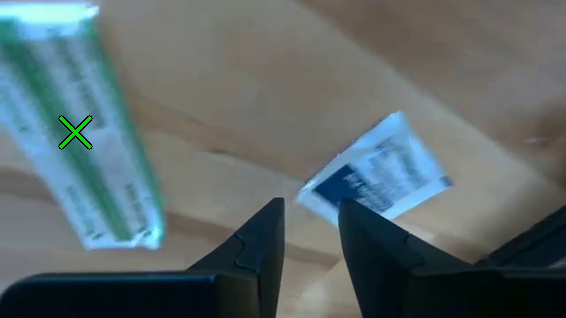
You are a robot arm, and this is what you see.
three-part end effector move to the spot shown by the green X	Left 0.08 meters, then up 0.03 meters, then back 0.00 meters.
